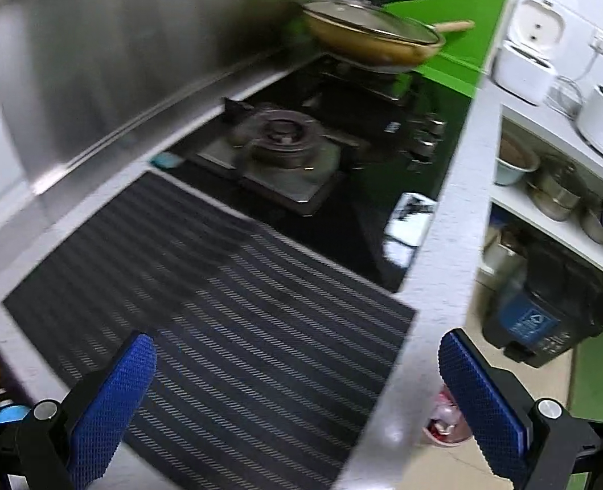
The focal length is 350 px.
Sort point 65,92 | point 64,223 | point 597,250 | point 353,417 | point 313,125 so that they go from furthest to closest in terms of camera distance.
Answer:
point 597,250 → point 313,125 → point 64,223 → point 65,92 → point 353,417

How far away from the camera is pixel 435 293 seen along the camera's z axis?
0.417 meters

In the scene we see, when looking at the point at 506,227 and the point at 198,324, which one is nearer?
the point at 198,324

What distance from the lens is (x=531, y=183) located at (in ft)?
3.808

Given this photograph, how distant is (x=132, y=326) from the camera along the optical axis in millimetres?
342

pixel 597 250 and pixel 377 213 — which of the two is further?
pixel 597 250

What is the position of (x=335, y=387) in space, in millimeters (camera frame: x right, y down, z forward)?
(34, 143, 330)

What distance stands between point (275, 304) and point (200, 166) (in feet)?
0.825

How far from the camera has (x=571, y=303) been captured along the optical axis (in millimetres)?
931

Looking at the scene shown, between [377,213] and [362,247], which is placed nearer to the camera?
[362,247]

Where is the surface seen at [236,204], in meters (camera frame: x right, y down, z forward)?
(-0.088, -0.054, 0.467)

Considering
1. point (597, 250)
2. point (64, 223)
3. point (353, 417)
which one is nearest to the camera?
point (353, 417)

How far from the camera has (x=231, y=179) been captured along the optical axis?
0.489 m

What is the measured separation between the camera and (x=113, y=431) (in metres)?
0.075

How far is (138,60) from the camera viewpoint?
16.64 inches

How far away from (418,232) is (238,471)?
0.372m

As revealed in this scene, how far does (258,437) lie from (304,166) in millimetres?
378

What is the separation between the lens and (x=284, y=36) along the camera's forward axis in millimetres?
710

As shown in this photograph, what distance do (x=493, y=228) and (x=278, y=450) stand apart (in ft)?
4.292

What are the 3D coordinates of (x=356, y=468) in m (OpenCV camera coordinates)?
(0.052, 0.210, 0.280)

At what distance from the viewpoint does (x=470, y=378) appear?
3.43 inches

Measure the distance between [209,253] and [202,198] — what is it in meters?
0.099

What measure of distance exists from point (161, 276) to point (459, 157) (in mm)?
568
